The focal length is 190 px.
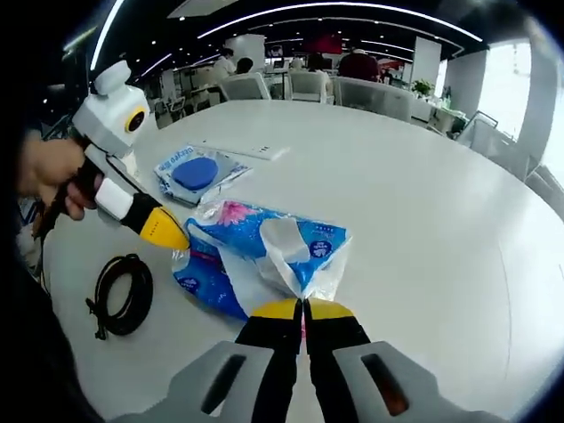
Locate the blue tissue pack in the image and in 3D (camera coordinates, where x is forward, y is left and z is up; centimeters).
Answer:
(261, 253), at (13.7, 1.5, -3.1)

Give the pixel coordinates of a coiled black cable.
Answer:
(118,296)

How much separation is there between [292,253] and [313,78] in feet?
8.03

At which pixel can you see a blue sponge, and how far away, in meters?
[196, 171], 0.311 meters

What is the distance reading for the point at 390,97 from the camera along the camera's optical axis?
2.204 feet

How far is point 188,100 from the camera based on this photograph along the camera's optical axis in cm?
365.6

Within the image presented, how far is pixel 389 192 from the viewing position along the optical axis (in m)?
0.26

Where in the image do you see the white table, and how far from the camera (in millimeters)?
[425,202], 241 millimeters

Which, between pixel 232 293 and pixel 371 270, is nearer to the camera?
pixel 232 293

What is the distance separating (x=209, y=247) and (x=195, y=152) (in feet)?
0.99

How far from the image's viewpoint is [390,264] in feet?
0.57

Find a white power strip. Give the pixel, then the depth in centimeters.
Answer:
[243, 150], 39.2 centimeters

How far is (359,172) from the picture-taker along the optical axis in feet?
1.00

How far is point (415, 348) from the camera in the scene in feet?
0.34

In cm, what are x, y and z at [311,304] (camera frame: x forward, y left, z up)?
(9.9, -1.6, -5.4)

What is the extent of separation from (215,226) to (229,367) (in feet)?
0.42

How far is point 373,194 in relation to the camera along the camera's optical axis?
0.855 feet

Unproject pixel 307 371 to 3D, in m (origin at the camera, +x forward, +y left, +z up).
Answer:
(0.110, -0.017, -0.129)

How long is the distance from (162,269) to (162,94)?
549.2 centimetres

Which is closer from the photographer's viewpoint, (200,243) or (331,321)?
(331,321)

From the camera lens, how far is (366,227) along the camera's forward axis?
216 millimetres

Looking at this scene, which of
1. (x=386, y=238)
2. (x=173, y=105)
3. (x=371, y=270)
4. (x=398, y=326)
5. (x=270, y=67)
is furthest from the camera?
(x=173, y=105)
